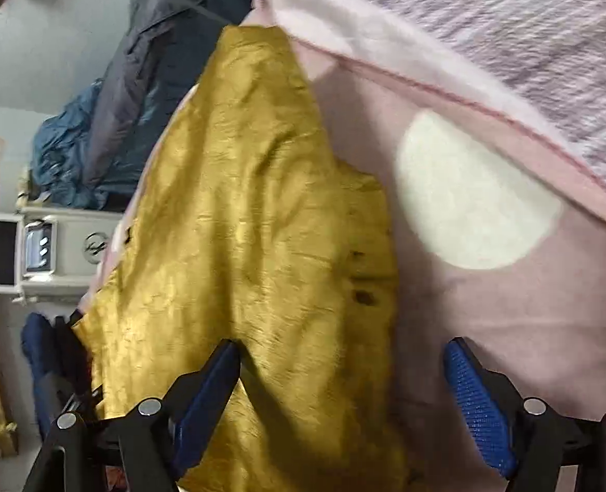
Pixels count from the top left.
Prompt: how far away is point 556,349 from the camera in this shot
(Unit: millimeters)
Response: 82 mm

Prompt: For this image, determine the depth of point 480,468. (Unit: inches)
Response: 3.6 in

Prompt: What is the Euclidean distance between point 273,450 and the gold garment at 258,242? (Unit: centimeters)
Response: 7.9 cm

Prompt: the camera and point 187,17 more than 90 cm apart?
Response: no

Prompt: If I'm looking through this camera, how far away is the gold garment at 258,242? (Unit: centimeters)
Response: 12.1 cm

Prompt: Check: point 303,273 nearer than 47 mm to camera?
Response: no

